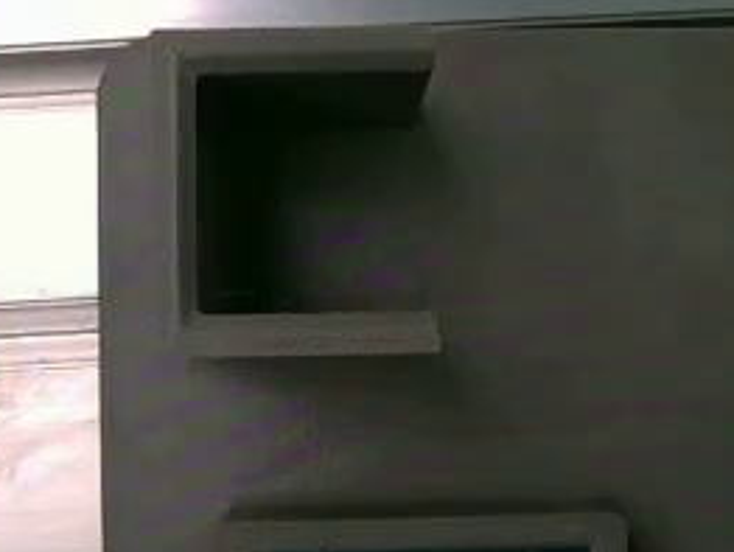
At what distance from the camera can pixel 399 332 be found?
12.9 centimetres

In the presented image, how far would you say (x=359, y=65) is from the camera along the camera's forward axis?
13.3 centimetres

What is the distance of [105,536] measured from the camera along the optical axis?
166 millimetres

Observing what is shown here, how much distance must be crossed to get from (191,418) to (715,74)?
0.313 ft

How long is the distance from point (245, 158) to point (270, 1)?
2.8cm

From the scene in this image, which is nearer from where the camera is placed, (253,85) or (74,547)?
(253,85)

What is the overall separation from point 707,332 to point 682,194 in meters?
0.02

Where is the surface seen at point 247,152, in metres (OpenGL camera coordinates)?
(-0.018, 0.018, -0.166)

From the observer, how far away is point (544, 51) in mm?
171

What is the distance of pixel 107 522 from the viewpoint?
0.17 metres

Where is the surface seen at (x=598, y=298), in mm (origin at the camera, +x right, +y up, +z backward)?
(35, -3, -169)

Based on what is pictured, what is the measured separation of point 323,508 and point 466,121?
0.204 feet

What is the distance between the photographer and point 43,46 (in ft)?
0.57

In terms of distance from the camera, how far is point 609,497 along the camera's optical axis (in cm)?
16.8

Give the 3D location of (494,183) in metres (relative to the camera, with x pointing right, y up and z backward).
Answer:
(0.019, 0.014, -0.169)

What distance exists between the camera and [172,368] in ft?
0.55

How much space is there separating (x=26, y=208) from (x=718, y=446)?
0.369ft

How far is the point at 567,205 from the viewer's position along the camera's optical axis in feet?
0.56

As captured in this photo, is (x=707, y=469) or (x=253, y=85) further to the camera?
(x=707, y=469)
